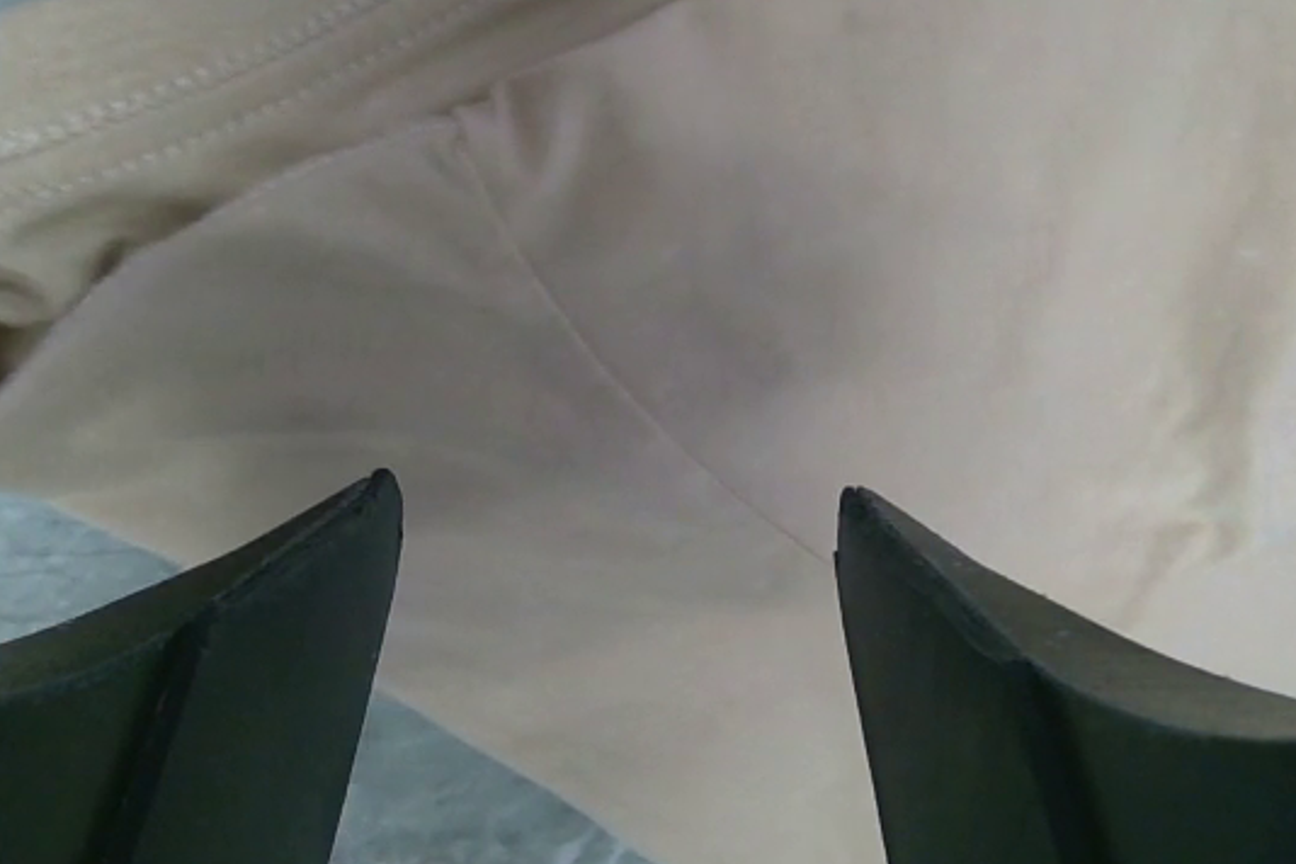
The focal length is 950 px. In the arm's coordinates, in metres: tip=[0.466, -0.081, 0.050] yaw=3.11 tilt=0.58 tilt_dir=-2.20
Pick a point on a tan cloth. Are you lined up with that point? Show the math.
Tan cloth: pixel (644, 178)
Where the gripper would land: (560, 415)
Error right in the picture ≈ 0.016 m
Error up in the picture ≈ 0.045 m
Picture right, in the arm's axes = (cos(yaw), sin(yaw)) = (cos(3.11), sin(3.11)) = (-1.000, 0.032)
Picture up, in the arm's axes = (-sin(yaw), cos(yaw)) = (-0.032, -1.000)
Move = error right × picture right + error up × picture up = 0.016 × (-1.000, 0.032) + 0.045 × (-0.032, -1.000) = (-0.017, -0.044) m
Goal = tip + move = (0.466, -0.081) + (-0.017, -0.044) = (0.449, -0.125) m
Length of the move = √((-0.017)² + (-0.044)²) = 0.047 m
Lined up (within 0.02 m)? 0.047 ≥ 0.02, so no
